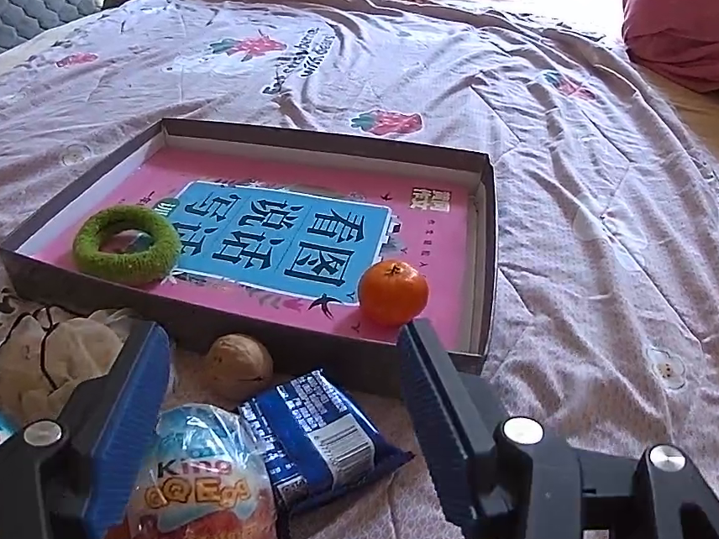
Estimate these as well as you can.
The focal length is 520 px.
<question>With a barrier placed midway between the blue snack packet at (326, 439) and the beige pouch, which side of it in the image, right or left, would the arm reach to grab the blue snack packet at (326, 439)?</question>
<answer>right</answer>
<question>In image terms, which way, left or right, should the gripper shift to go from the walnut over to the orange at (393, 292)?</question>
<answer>right</answer>
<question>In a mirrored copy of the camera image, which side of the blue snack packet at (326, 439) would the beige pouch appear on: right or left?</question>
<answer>right</answer>
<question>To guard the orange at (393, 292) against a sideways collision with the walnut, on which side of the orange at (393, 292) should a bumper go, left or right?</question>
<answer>left</answer>
